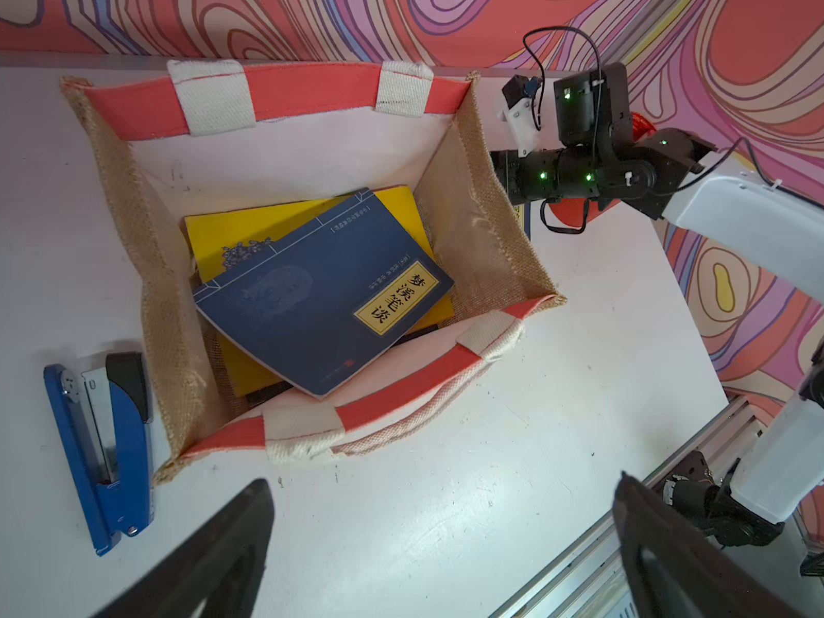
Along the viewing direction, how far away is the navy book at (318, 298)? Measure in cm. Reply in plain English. About 29.0 cm.
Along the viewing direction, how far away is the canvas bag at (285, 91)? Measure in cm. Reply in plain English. About 22.4 cm.
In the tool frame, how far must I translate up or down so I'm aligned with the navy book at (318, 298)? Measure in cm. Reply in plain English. Move the gripper 4.0 cm down.
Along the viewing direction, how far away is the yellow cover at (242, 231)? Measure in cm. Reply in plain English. About 30.0 cm.
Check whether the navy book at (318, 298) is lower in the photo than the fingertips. No.
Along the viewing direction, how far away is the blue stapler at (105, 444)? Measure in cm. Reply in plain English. About 29.9 cm.
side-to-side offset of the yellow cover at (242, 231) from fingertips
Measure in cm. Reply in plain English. About 17.1 cm left.
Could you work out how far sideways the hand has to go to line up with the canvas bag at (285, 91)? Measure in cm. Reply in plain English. Probably 10.0 cm left.
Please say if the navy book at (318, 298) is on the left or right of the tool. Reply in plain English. Left, judging by the image.
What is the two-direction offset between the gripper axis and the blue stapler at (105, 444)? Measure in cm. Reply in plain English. It's 29.0 cm left and 14.8 cm down.
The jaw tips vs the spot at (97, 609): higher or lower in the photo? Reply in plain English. In the photo, the jaw tips appear higher than the spot at (97, 609).
